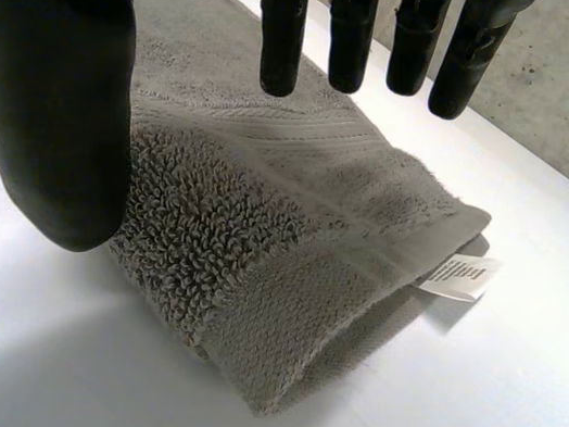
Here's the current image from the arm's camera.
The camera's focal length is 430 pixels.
**Question:** the depth at the point at x=488, y=111 in meters? Just the number.
**Answer:** 0.577

**Question:** Of the point at x=554, y=421 and the point at x=565, y=293, which sits deeper in the scene?
**Answer:** point at x=565, y=293

**Question:** Guess how far the point at x=508, y=118 is from the lens. Measure in meters. Just the number.
**Answer:** 0.565

**Question:** quick q: the point at x=468, y=365 farther from cam than the point at x=561, y=309? Write 1 for yes and 0 for no.
**Answer:** 0

**Question:** What depth does the camera see the point at x=324, y=16 at in meters? Just the number.
**Answer:** 0.624

**Question:** dist the point at x=565, y=293 to the point at x=468, y=365 in meters? Just the number.
**Answer:** 0.151

**Question:** Say how far the point at x=488, y=111 is from the point at x=508, y=118. Measure in meters. Just the number.
**Answer:** 0.028

